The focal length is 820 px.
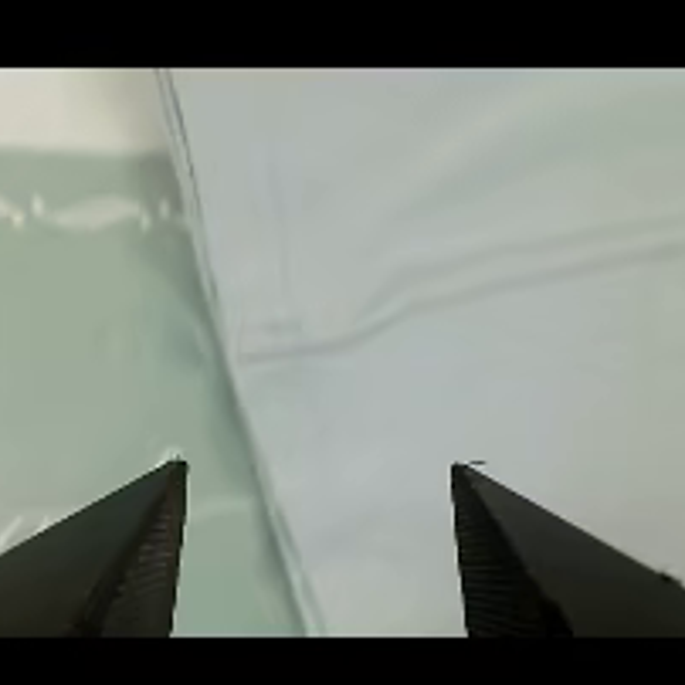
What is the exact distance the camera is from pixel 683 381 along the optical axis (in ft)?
1.02

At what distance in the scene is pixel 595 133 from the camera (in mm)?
255

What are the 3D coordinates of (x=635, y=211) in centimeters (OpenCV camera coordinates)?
(9.7, -4.3, 27.1)

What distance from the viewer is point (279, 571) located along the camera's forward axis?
1.046 feet

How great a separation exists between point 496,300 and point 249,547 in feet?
0.43

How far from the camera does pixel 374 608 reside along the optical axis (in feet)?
1.10

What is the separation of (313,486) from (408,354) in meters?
0.06

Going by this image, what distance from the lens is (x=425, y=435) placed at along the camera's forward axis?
11.74 inches

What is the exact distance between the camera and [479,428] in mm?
301

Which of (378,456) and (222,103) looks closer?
(222,103)

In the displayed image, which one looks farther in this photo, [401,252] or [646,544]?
[646,544]

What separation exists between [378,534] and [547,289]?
0.380ft

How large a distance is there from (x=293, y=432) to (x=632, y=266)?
0.427 ft

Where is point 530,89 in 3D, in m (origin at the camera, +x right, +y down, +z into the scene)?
(0.056, -0.075, 0.244)

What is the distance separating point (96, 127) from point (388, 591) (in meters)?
0.21

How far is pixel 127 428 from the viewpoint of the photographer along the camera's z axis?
0.27 metres

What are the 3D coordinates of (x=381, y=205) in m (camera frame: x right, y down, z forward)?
(0.012, -0.042, 0.251)

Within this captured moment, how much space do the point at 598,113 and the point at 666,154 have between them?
0.097 feet

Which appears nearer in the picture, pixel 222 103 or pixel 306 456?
pixel 222 103

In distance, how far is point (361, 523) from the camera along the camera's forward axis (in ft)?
1.03

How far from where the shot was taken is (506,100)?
0.24 m
